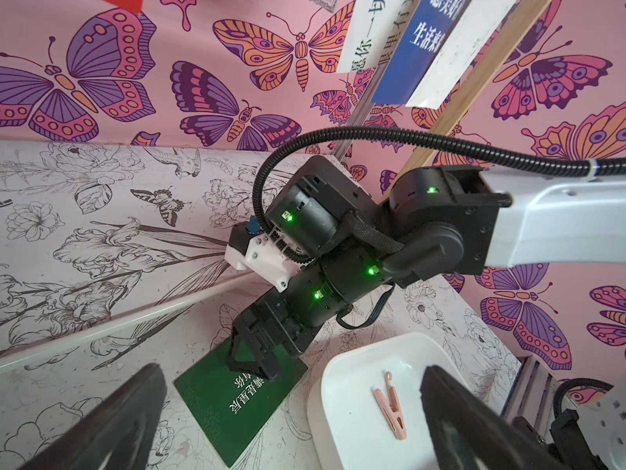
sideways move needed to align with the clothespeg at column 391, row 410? right by 13.6 centimeters
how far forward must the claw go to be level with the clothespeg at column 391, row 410 16.1 centimeters
